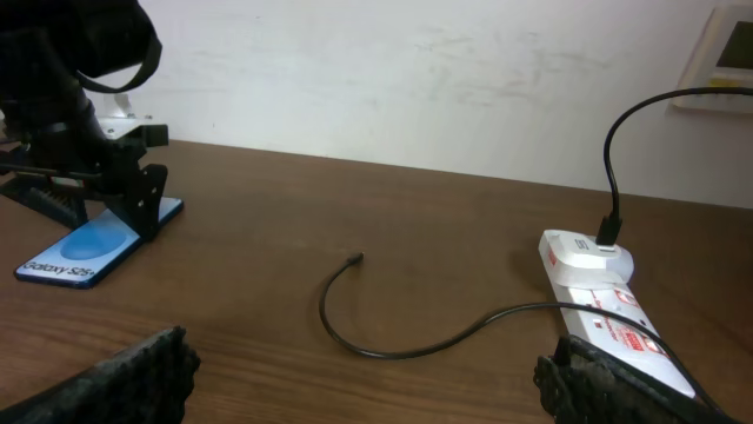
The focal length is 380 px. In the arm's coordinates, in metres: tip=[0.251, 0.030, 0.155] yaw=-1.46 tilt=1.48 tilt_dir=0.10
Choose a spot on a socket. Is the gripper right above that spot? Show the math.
Socket: pixel (607, 332)
Spot straight below the gripper: below the image
Gap right in the image ≈ 0.194 m
Gap up in the image ≈ 0.149 m
Image right, in the arm's axes = (cos(yaw), sin(yaw)) = (cos(-1.46), sin(-1.46)) = (0.111, -0.994)
Image up, in the arm's axes = (-sin(yaw), cos(yaw)) = (0.994, 0.111)
Move = gap right × image right + gap up × image up = 0.194 × (0.111, -0.994) + 0.149 × (0.994, 0.111) = (0.170, -0.176) m
New position = tip + move = (0.251, 0.030) + (0.170, -0.176) = (0.421, -0.146) m
Length of the move = √(0.170² + (-0.176)²) = 0.245 m
Lined up (within 0.02 m)? 0.245 ≥ 0.02, so no
